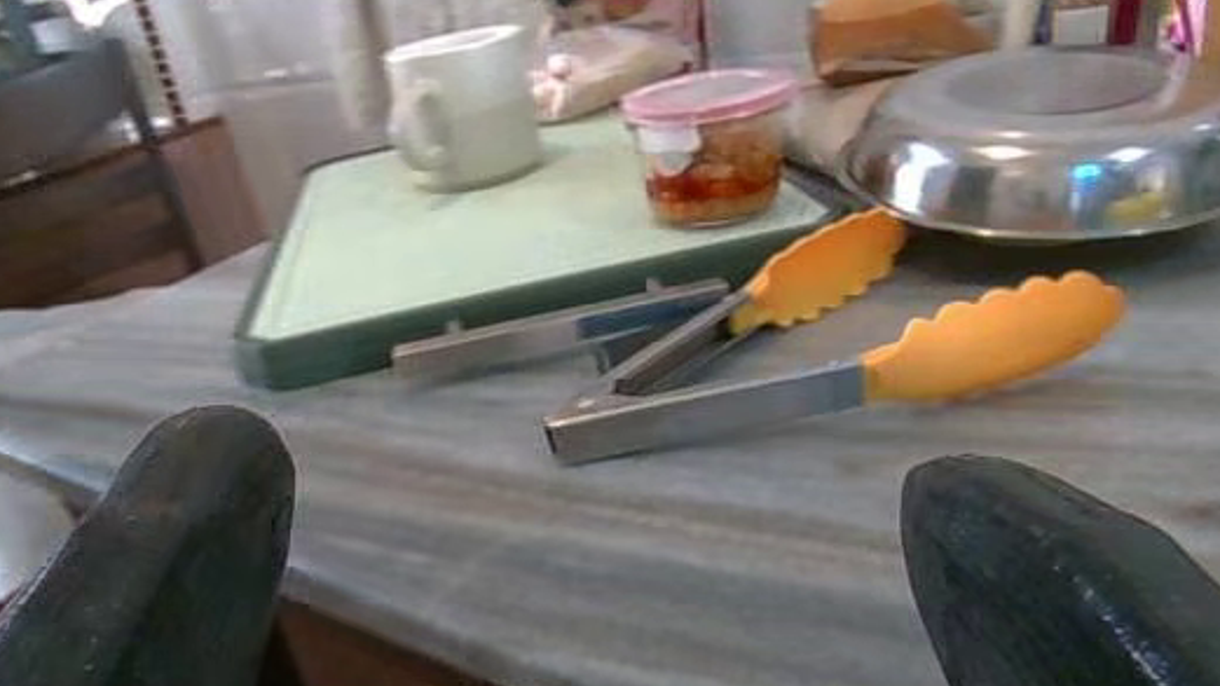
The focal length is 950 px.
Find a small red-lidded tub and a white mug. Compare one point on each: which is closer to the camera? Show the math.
Small red-lidded tub: pixel (713, 143), depth ≈ 42.0 cm
White mug: pixel (467, 99), depth ≈ 55.4 cm
Depths: 42.0 < 55.4
Answer: small red-lidded tub
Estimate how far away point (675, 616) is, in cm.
24.3
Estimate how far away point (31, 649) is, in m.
0.062
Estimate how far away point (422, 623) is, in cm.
26.6
